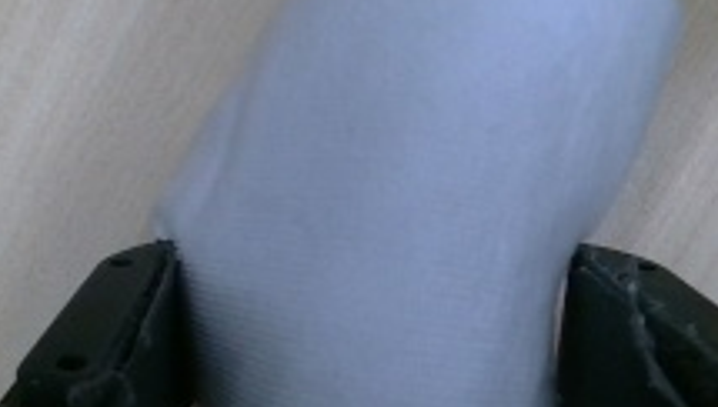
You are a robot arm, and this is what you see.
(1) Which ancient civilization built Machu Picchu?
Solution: The Inca
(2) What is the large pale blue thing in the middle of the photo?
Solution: It looks like a piece of fabric with a fine ribbed texture.
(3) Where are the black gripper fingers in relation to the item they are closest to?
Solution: They are on either side of the pale blue fabric, one at its left and one at its right.
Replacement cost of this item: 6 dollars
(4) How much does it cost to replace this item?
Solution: 6 dollars
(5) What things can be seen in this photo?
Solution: Pale blue fabric, two black gripper fingers, a light wood-look surface
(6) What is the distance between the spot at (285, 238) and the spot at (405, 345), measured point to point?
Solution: 2 cm
